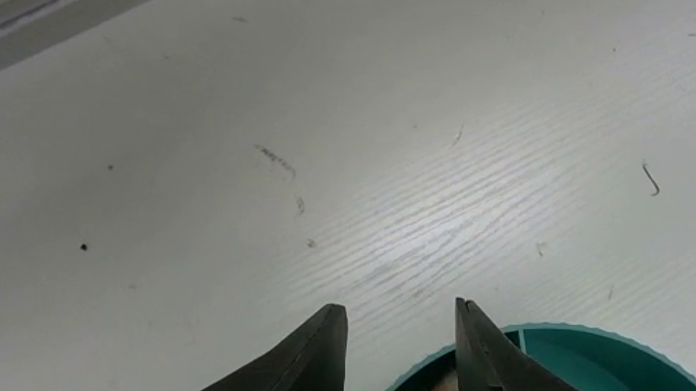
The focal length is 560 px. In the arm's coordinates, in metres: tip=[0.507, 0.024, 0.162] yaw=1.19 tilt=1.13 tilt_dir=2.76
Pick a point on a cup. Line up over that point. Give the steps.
Cup: at (603, 359)
Going straight down, the gripper lands at: (412, 349)
Gap right in the picture ≈ 0.073 m
Gap up in the picture ≈ -0.010 m
Picture right, in the arm's axes = (cos(yaw), sin(yaw)) = (cos(1.19), sin(1.19)) = (0.372, 0.928)
Picture up, in the arm's axes = (-sin(yaw), cos(yaw)) = (-0.928, 0.372)
Move = gap right · picture right + gap up · picture up = 0.073 · (0.372, 0.928) + (-0.010) · (-0.928, 0.372) = (0.036, 0.064) m
New position = tip + move = (0.507, 0.024) + (0.036, 0.064) = (0.543, 0.088) m
Distance to move = √(0.036² + 0.064²) = 0.073 m
Lined up before moving (within 0.02 m)? 0.073 ≥ 0.02, so no
